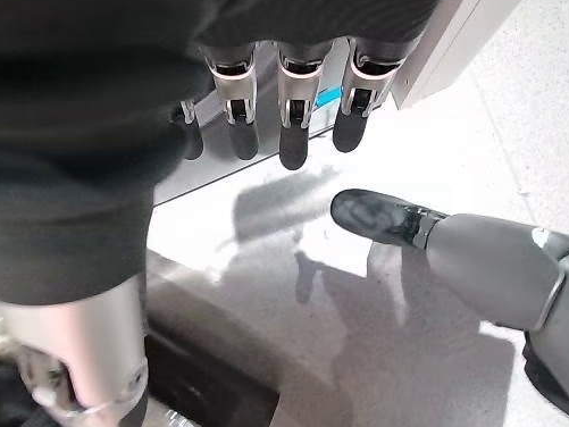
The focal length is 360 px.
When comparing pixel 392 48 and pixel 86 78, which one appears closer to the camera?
pixel 86 78

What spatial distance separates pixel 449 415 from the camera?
0.537 m

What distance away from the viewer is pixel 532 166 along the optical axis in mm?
562

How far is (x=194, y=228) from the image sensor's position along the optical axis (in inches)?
22.63

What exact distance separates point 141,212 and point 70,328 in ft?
0.096

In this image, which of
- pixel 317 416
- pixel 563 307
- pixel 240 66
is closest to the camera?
pixel 240 66

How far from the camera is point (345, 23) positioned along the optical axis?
0.076m

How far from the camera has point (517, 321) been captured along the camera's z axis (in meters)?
0.262

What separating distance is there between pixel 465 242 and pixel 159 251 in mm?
438

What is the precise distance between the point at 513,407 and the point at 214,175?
554mm

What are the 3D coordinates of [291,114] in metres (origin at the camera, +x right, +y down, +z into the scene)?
(0.003, -0.045, 0.170)

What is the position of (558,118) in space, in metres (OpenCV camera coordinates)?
(0.387, -0.132, 0.564)

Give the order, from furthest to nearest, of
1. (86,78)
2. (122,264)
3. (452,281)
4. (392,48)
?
1. (452,281)
2. (392,48)
3. (122,264)
4. (86,78)

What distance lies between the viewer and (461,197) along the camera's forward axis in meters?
0.565

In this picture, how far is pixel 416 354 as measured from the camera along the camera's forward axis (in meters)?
0.546

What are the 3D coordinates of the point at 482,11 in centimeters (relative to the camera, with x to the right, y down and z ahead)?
(16.2, -16.5, 33.1)

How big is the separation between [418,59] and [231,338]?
0.450 meters

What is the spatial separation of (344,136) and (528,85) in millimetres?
530

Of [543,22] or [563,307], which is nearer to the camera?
[563,307]

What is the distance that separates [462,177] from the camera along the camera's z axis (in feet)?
1.859

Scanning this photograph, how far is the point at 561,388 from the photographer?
0.812ft

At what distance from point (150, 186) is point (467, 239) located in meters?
0.323

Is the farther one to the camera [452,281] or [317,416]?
[317,416]
